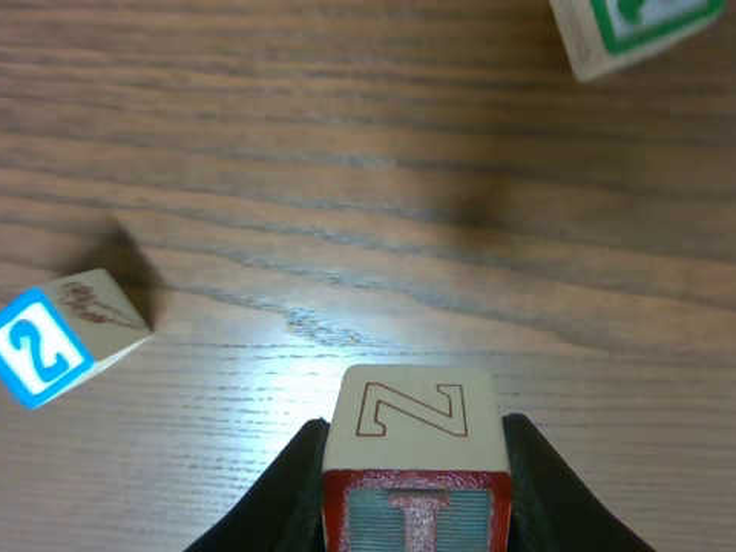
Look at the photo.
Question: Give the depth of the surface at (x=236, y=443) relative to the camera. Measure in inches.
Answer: 7.4 in

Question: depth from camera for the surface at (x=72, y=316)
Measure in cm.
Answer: 16.0 cm

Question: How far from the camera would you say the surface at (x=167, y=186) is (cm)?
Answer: 17.4 cm

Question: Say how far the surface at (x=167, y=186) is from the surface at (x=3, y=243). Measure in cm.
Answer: 6.7 cm

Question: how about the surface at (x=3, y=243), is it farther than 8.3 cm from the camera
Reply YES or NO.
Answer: YES

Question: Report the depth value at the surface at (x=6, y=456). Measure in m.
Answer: 0.206 m

